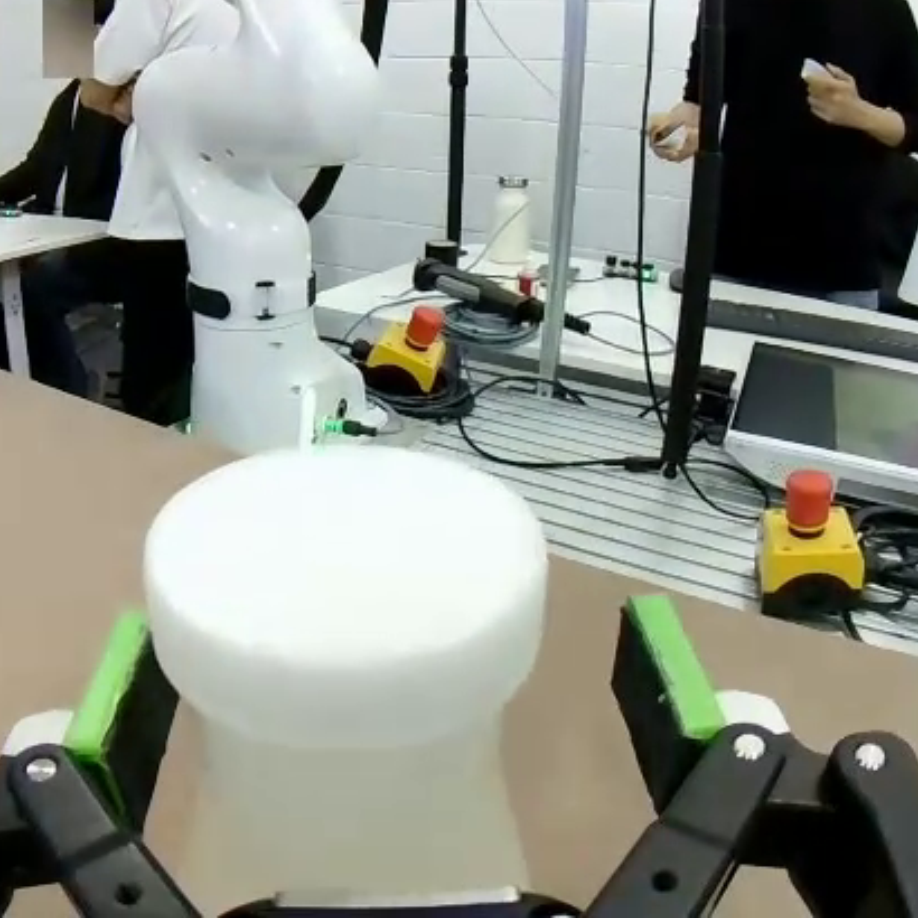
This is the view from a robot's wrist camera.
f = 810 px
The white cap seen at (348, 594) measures 4.6 centimeters across.
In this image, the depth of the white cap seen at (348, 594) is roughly 8.8 centimeters.
